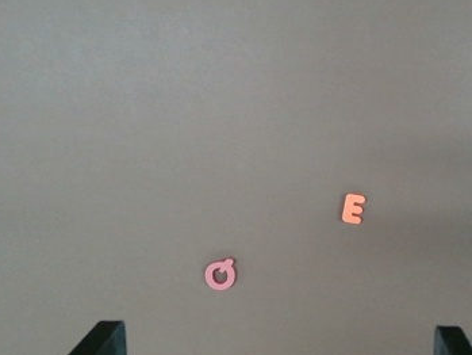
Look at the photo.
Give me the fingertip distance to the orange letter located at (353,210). 408 mm away.
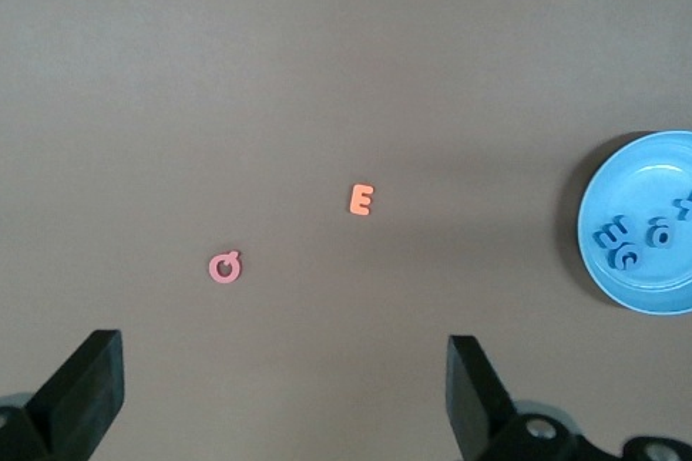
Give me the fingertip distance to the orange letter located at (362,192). 424 mm away.
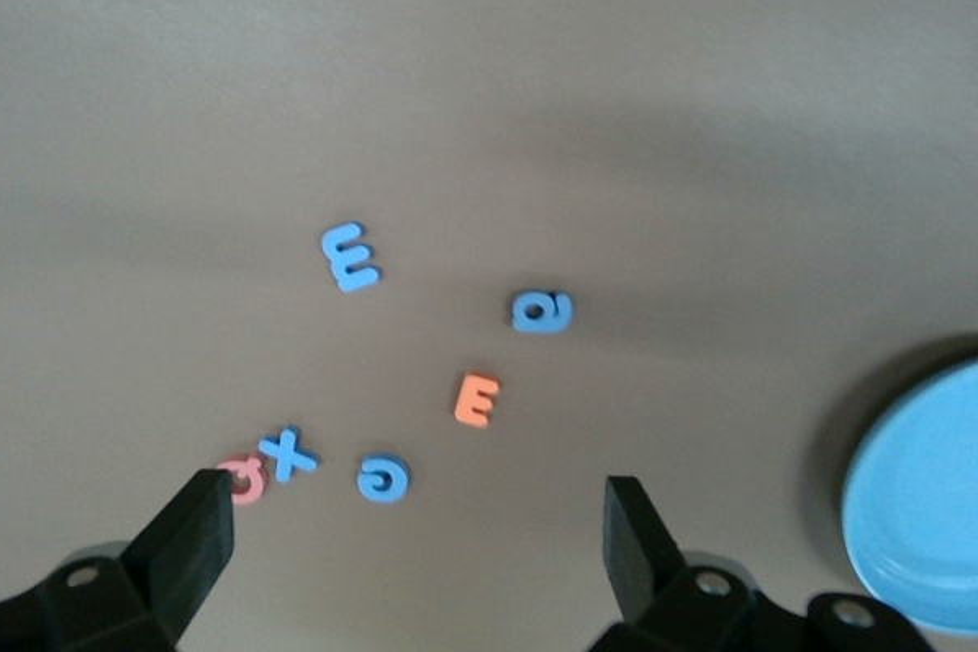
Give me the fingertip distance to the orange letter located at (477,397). 222 mm away.
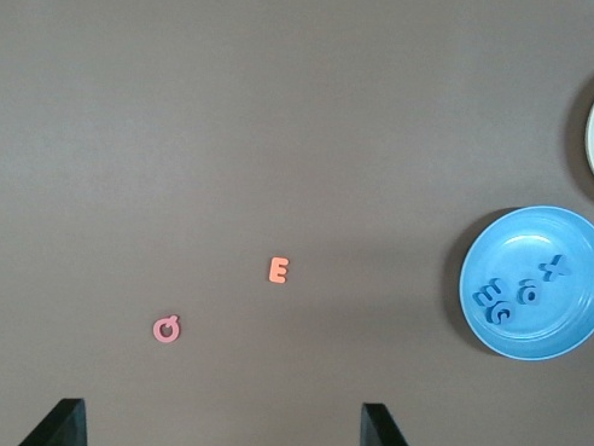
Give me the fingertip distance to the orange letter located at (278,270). 434 mm away.
